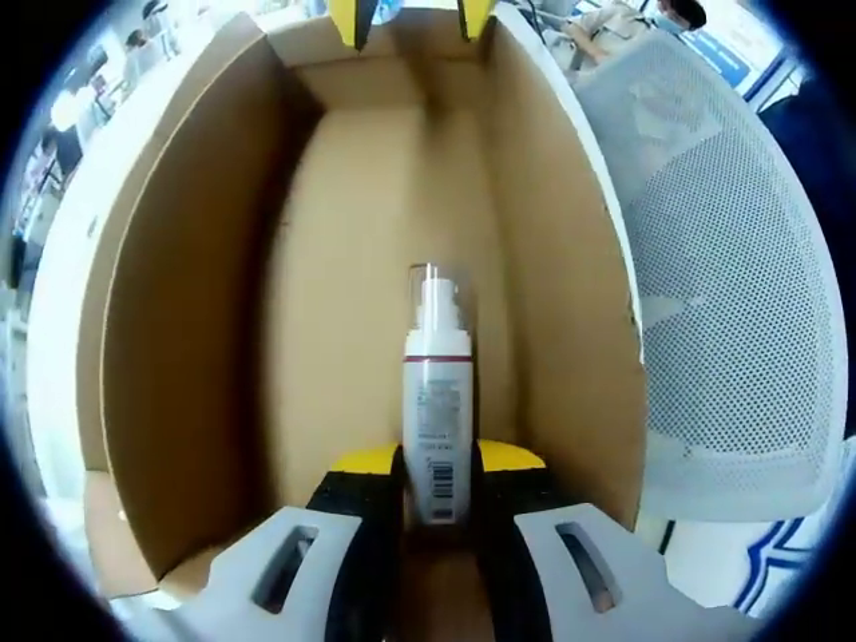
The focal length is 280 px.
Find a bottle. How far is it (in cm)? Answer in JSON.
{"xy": [438, 348], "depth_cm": 10.6}
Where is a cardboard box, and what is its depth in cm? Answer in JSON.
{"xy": [308, 167], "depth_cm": 15.0}
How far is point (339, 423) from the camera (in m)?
0.122
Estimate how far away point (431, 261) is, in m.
0.145
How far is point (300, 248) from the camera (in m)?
0.137
